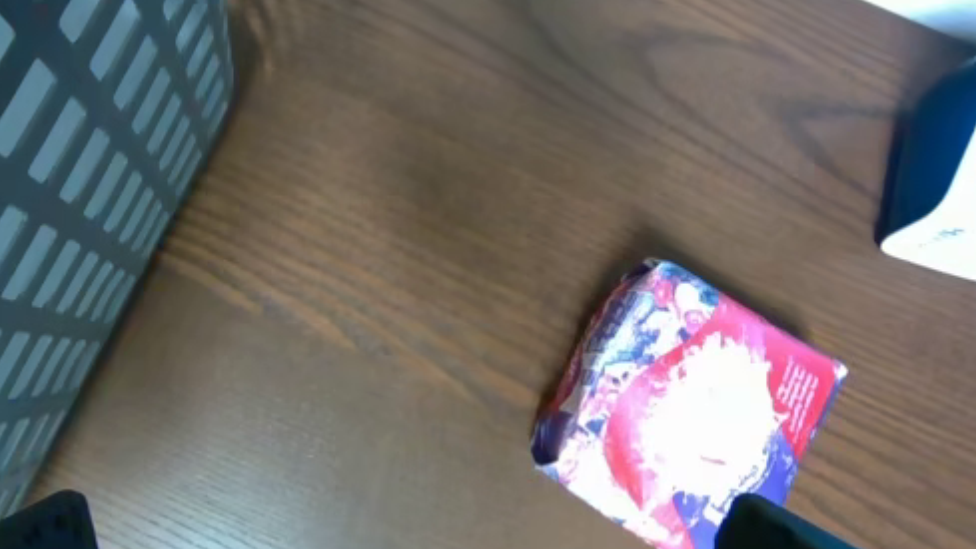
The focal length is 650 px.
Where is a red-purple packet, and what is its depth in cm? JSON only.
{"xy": [681, 420], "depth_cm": 32.1}
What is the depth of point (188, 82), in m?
0.277
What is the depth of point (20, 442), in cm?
27.7
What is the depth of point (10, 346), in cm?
22.2
